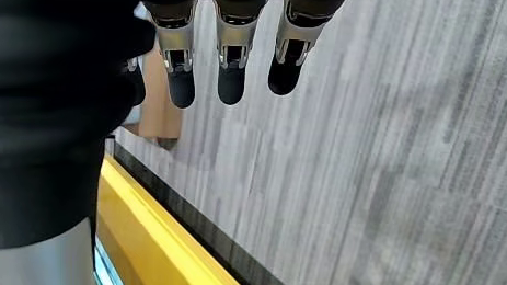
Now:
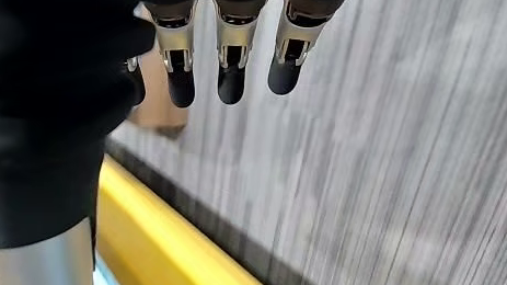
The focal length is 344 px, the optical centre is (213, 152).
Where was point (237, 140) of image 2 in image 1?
[213, 150]
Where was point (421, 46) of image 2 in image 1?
[321, 84]
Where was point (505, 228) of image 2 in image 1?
[370, 212]
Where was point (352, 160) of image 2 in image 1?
[283, 165]
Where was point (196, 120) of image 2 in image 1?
[186, 134]
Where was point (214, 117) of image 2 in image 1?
[198, 132]
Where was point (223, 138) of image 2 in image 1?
[204, 148]
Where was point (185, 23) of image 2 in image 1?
on the gripper
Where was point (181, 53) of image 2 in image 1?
on the gripper
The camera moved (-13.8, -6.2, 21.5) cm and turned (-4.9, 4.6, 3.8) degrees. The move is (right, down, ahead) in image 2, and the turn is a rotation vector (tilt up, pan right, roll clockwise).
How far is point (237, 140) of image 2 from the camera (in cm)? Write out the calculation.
Same point in image 1: (213, 150)
Lens distortion: small
Without the rotation = (213, 150) rotated by (4.9, -4.6, -3.8) degrees = (184, 121)
Shift in x = 184 - 237 = -53 px
Pixels from centre = 184 - 213 = -29 px
Depth = (focal length × move right - pixels from centre × move ahead) / shift = (344 × (-13.8) - (-29) × 21.5) / (-53) = (-4747.2 - (-623.5)) / (-53) = -4123.7 / (-53) = 77.8 cm
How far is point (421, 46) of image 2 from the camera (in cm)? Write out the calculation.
Same point in image 1: (321, 84)
Lens distortion: small
Without the rotation = (321, 84) rotated by (4.9, -4.6, -3.8) degrees = (288, 48)
Shift in x = 288 - 421 = -133 px
Pixels from centre = 288 - 213 = 75 px
Depth = (focal length × move right - pixels from centre × move ahead) / shift = (344 × (-13.8) - 75 × 21.5) / (-133) = (-4747.2 - 1612.5) / (-133) = -6359.7 / (-133) = 47.8 cm
